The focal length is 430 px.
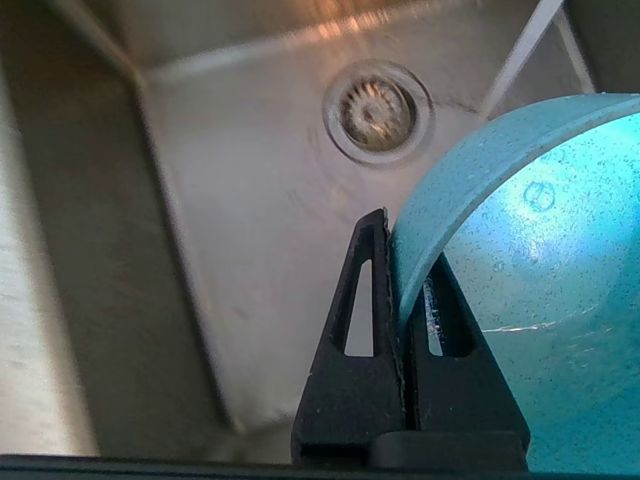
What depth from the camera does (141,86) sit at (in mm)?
472

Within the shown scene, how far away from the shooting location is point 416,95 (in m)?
0.474

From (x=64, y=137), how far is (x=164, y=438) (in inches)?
8.59

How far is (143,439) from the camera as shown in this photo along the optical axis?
0.923 feet

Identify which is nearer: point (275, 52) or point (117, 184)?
point (117, 184)

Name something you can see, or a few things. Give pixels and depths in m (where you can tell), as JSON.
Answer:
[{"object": "steel sink", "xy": [239, 201], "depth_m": 0.459}, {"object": "drain strainer", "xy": [378, 112], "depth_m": 0.472}, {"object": "small teal-blue bowl", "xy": [599, 280]}]

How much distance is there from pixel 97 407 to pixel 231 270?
0.214m

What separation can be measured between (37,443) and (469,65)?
1.621ft

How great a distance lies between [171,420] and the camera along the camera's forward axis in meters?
0.327

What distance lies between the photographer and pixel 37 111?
28.5 cm

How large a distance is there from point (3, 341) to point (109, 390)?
65 mm

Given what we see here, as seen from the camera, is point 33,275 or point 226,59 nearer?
point 33,275

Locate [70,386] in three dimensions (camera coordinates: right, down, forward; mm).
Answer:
(-128, 75, 230)

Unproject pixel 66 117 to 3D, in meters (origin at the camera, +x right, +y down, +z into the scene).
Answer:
(-0.178, -0.087, 0.318)

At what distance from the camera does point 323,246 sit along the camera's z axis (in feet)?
1.485

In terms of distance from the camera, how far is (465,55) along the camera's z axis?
18.85 inches

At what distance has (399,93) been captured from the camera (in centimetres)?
47.5
